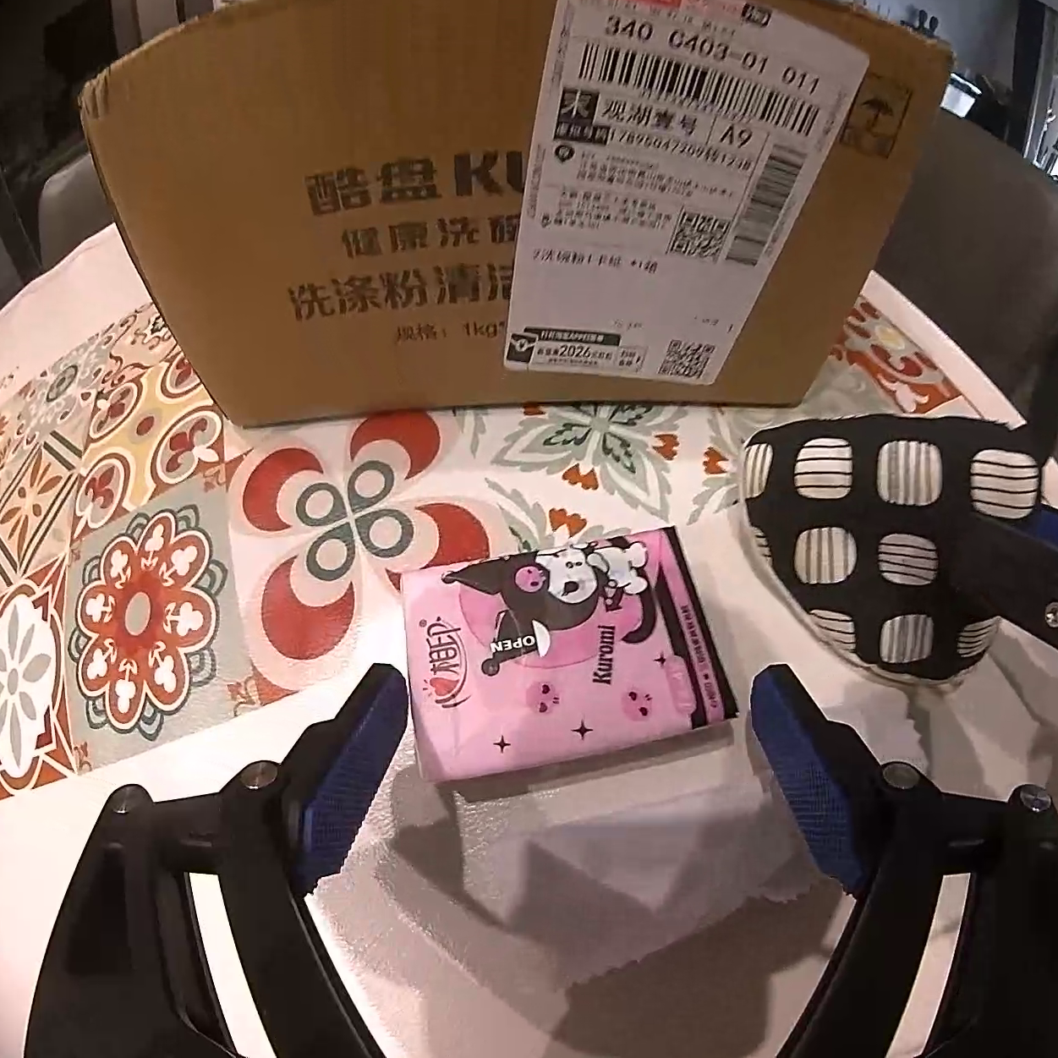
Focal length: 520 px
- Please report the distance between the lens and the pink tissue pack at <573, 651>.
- 11.0 cm
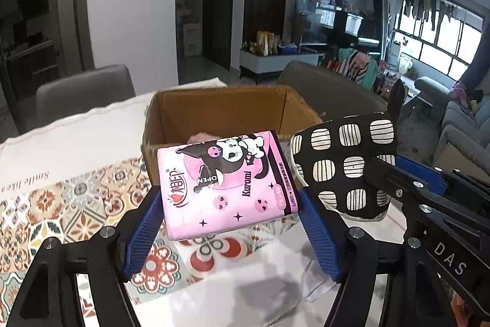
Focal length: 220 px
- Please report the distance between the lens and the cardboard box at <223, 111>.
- 37.4 cm
